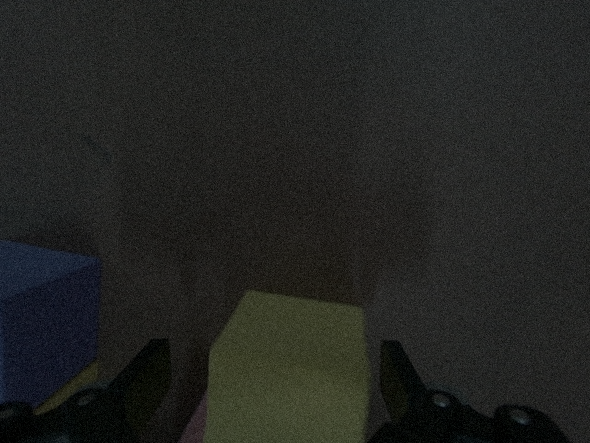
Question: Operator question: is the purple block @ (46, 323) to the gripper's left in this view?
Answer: yes

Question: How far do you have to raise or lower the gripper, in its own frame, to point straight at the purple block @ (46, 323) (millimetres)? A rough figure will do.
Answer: According to the wrist camera, the purple block @ (46, 323) sits relative to the claw's center line at 18mm up.

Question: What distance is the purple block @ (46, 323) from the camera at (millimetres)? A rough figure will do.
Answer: The purple block @ (46, 323) sits 162mm from the camera.

